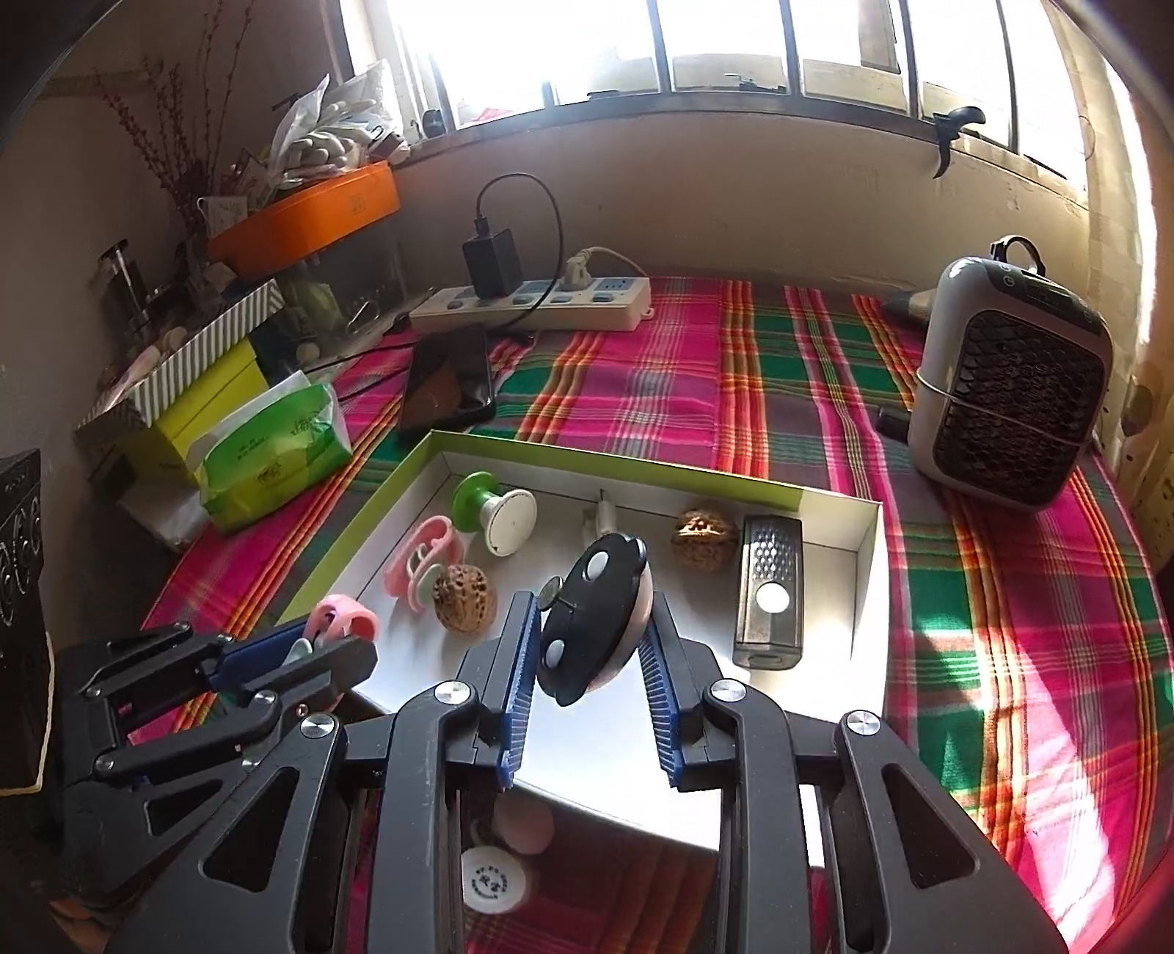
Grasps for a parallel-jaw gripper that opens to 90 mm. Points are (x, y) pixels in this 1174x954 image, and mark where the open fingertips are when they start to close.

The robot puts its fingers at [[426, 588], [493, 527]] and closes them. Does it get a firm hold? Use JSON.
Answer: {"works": false, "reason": "slips"}

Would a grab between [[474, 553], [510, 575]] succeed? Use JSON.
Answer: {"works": false, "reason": "blocked"}

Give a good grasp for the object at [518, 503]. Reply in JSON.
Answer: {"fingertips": [[489, 570], [543, 507]]}

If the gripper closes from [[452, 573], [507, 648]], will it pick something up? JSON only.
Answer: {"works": true}

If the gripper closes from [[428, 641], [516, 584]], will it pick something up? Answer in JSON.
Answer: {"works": false, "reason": "blocked"}

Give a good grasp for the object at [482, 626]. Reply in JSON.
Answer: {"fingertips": [[448, 561], [506, 673]]}

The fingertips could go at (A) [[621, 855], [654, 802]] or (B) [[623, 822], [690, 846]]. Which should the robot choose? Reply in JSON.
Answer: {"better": "A", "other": "too_narrow"}

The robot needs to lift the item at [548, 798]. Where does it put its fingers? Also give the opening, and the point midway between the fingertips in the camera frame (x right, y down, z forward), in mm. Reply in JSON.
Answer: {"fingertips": [[602, 853], [631, 790]], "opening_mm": 26, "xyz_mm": [11, 113, 125]}

